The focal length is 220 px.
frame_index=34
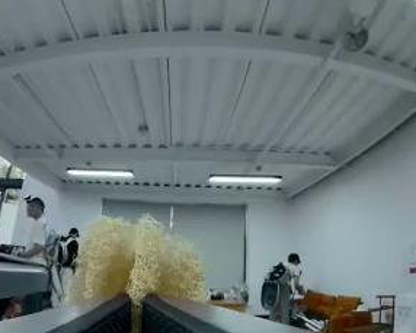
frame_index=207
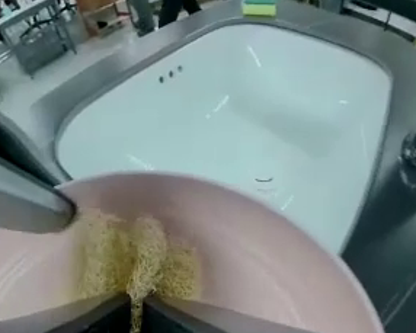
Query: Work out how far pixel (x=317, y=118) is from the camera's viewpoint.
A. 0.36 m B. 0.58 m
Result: A
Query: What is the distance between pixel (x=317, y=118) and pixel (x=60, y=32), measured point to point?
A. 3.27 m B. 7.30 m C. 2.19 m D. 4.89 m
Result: A
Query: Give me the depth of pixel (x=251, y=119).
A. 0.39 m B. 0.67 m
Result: A
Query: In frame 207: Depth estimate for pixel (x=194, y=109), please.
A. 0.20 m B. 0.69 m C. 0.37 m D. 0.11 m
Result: C
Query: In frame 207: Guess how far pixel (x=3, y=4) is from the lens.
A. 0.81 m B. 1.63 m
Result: B
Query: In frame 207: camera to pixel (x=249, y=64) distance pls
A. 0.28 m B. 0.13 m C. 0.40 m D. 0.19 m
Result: C
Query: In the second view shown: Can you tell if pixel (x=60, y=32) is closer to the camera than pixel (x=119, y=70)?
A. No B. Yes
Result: A
